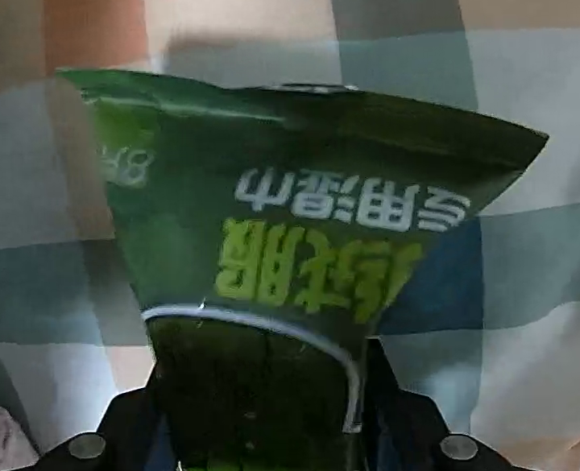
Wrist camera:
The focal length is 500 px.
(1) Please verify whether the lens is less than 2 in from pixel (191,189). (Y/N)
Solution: N
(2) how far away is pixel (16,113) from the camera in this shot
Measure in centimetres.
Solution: 12.6 cm
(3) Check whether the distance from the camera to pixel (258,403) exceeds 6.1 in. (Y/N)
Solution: N
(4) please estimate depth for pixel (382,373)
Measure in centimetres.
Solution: 10.2 cm
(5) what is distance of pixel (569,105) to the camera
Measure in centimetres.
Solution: 11.5 cm
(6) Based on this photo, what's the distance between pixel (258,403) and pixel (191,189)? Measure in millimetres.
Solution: 42 mm
